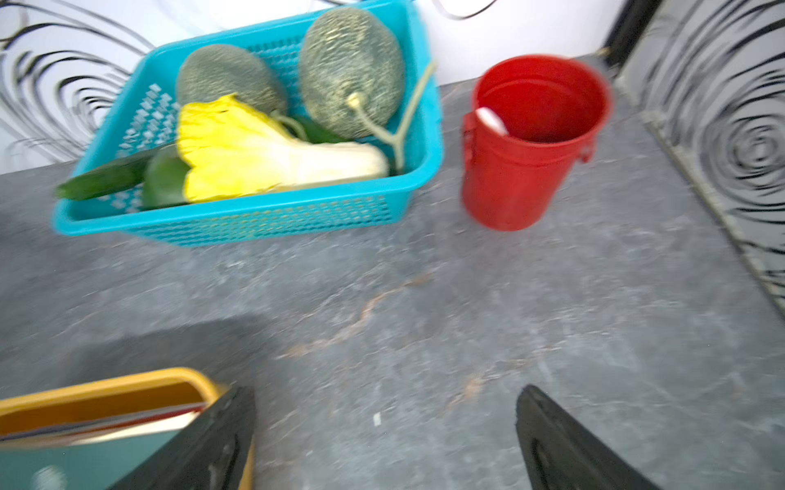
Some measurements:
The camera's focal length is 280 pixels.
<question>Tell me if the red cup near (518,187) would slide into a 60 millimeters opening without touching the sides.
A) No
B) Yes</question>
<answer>A</answer>
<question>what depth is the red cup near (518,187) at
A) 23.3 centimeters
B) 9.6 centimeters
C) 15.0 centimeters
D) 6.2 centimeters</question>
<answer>A</answer>
